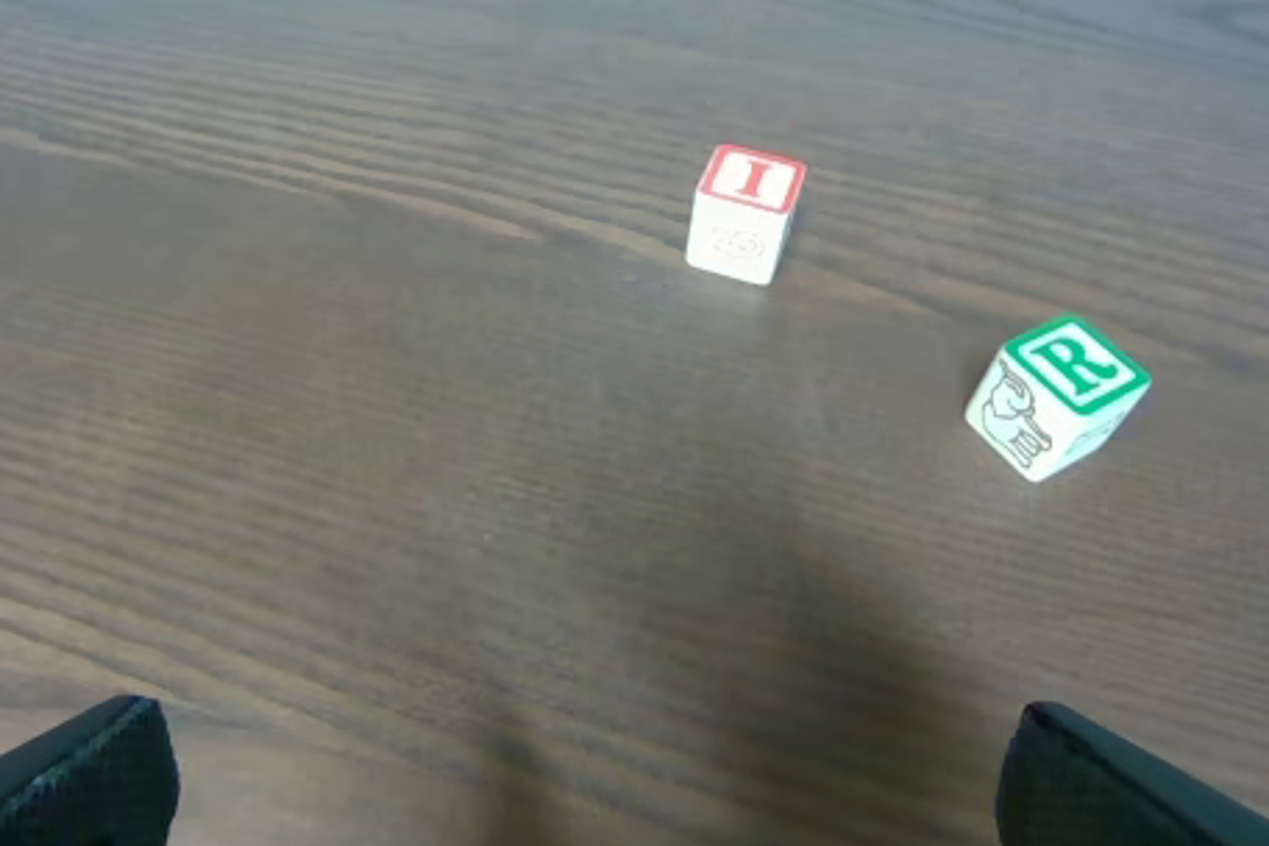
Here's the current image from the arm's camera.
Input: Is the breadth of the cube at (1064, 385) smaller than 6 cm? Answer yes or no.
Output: Yes
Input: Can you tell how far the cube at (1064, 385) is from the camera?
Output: 9.5 in
